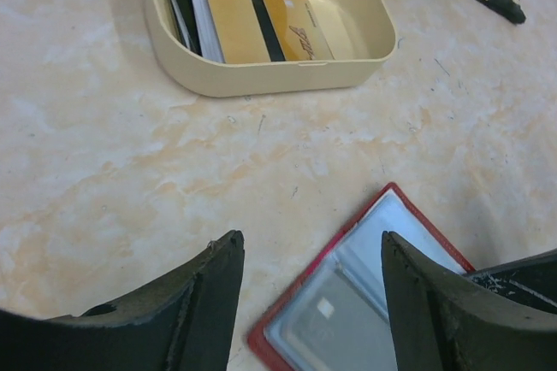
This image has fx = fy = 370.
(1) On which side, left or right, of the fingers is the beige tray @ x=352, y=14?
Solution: The answer is right.
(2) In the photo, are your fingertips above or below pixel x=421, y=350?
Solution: In the photo, the fingertips are above pixel x=421, y=350.
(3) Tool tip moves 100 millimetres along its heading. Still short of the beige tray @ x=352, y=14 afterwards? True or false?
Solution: true
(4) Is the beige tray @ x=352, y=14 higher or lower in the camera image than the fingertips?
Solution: In the camera image, the beige tray @ x=352, y=14 appears higher than the fingertips.
